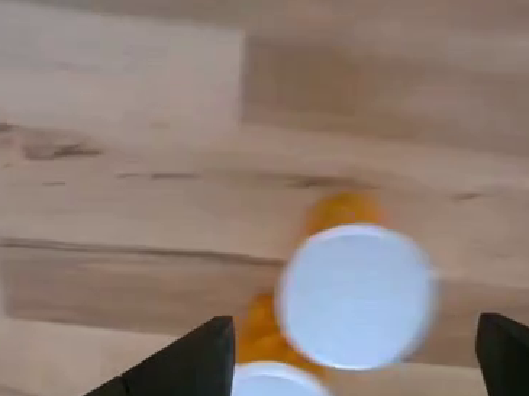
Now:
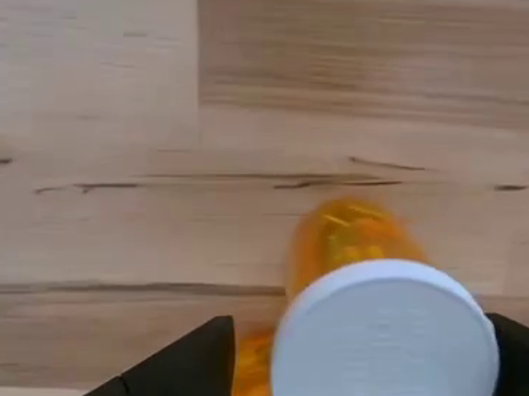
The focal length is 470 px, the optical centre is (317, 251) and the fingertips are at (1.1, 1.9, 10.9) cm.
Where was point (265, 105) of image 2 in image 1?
[289, 125]
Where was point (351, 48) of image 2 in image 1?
[359, 88]
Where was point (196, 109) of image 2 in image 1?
[237, 125]
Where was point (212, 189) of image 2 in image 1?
[245, 183]
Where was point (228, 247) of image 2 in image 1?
[253, 227]
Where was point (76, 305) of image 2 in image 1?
[139, 264]
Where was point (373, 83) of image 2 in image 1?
[371, 114]
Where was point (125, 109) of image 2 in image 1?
[187, 121]
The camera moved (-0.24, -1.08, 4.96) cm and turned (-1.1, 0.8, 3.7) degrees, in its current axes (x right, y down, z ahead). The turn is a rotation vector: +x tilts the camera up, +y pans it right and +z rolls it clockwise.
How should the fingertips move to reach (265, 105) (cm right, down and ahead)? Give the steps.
In image 1: (289, 125)
Lens distortion: small, but the parallax is too slight for a reliable depth
Depth ≈ 13.4 cm
Right of the camera = (x - centre x) * depth / focal length = (265 - 317) * 13.4 / 470 = -1.5 cm
Down from the camera = (y - centre y) * depth / focal length = (105 - 251) * 13.4 / 470 = -4.2 cm
From the fingertips = (right, down, depth) - fingertips = (-1.5, -4.2, 13.4) - (1.1, 1.9, 10.9) = (-2.6, -6.1, 2.5) cm
Would closing now pinch that exact spot? no
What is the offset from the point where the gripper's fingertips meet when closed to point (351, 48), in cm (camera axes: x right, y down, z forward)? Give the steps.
In image 1: (359, 88)
Lens distortion: small
With the camera's turn undone = (359, 88) rotated by (1.1, -0.8, -3.7) degrees = (342, 76)
Shift in y = 76 - 48 = 28 px
Pixels from centre = 76 - 251 = -175 px
Depth = (focal length * move down - pixels from centre * move ahead) / shift = (470 * (-1.08) - (-175) * 4.96) / 28 = (-507.6 - (-868)) / 28 = 360.4 / 28 = 12.9 cm
Right of the camera = (x - centre x) * depth / focal length = (351 - 317) * 12.9 / 470 = 0.9 cm
Down from the camera = (y - centre y) * depth / focal length = (48 - 251) * 12.9 / 470 = -5.6 cm
From the fingertips = (right, down, depth) - fingertips = (0.9, -5.6, 12.9) - (1.1, 1.9, 10.9) = (-0.2, -7.5, 2.0) cm
Would closing now pinch that exact spot? no
